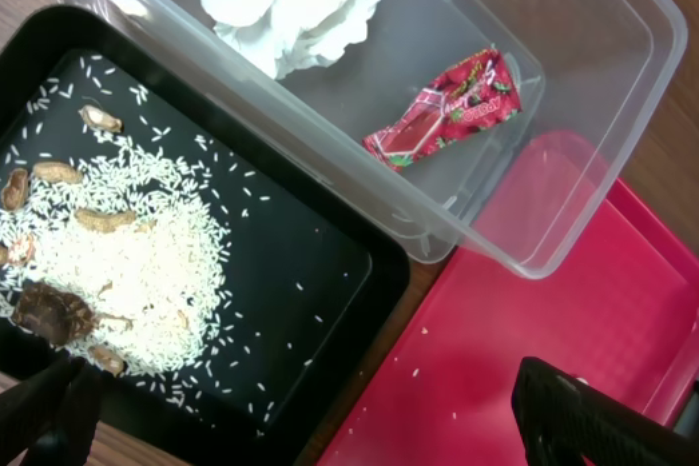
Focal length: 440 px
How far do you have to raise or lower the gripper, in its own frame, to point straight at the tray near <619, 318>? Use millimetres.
It's 180 mm down in the gripper's frame.
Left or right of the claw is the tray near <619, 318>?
That's right.
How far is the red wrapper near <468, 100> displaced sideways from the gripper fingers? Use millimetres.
About 120 mm right, I think.
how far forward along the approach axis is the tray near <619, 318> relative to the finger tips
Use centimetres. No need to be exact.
Something like 25 cm.
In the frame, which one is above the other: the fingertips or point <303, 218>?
Point <303, 218> appears above the fingertips in the frame.
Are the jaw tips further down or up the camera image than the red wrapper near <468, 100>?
The jaw tips are further down in the camera image.
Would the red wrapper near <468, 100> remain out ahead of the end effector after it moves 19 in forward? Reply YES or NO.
NO.
